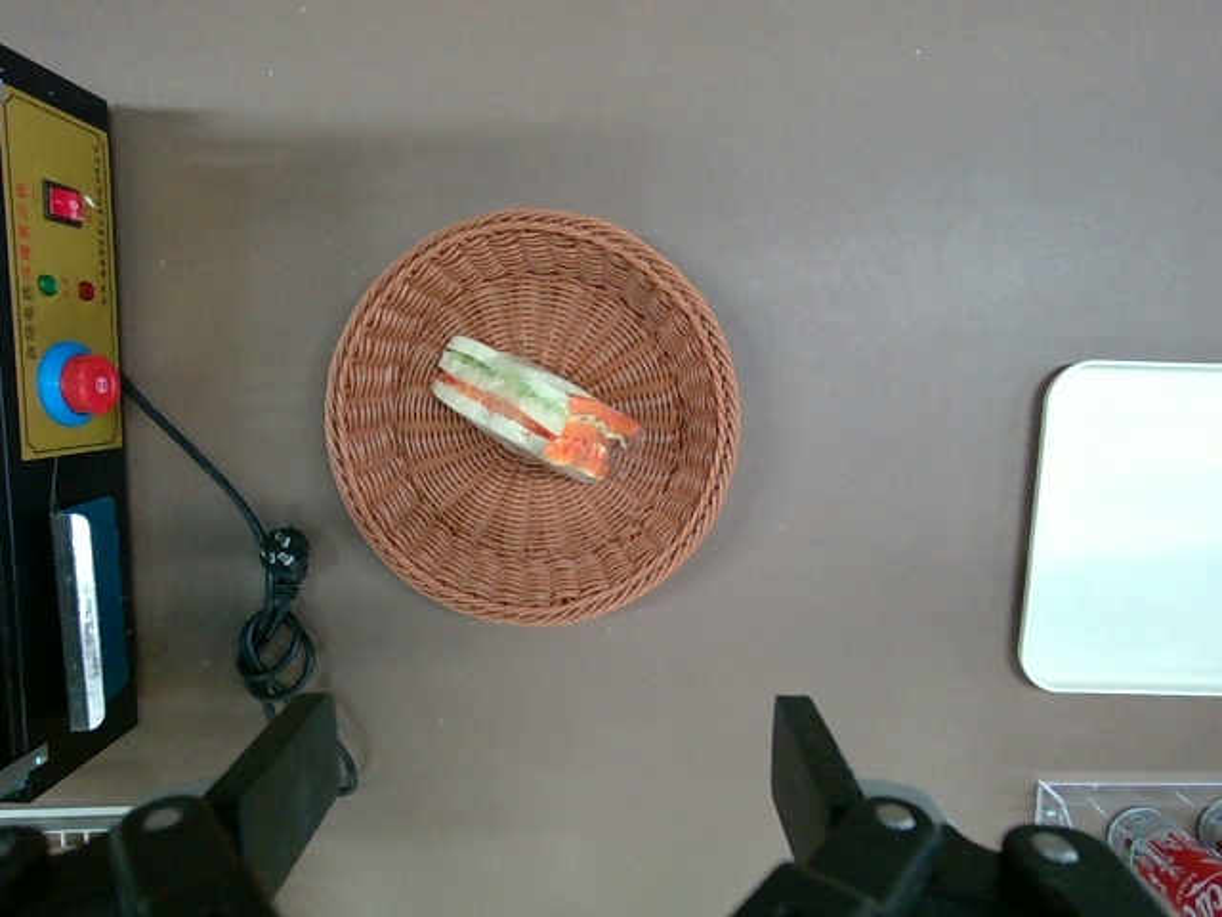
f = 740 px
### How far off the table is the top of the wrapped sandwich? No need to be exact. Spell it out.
thirteen centimetres

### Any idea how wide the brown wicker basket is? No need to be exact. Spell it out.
twenty-nine centimetres

